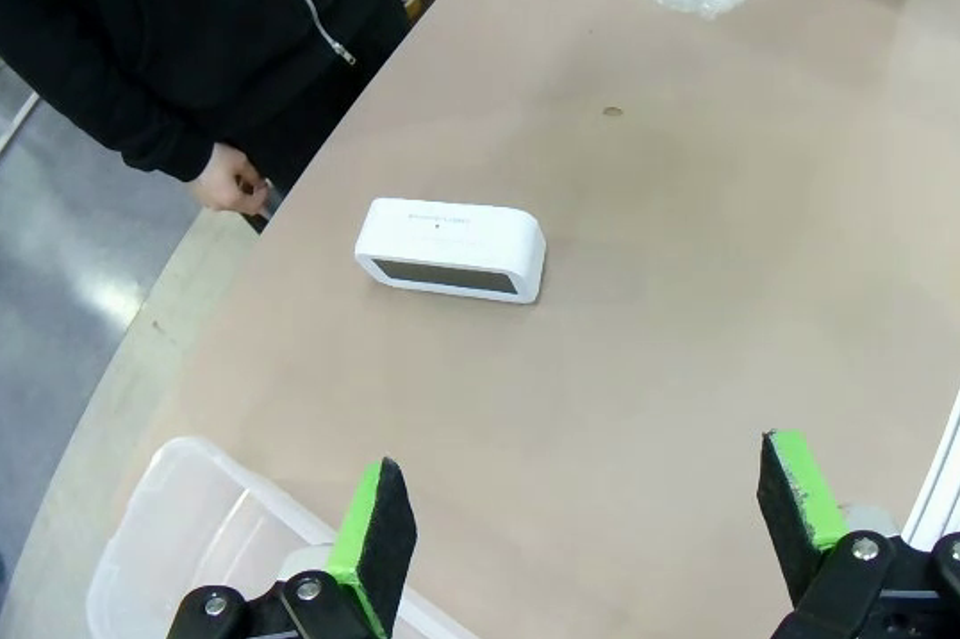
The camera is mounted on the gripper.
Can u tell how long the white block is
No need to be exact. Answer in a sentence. I make the white block about 14 cm.
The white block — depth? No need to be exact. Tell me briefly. Somewhere near 45 cm.
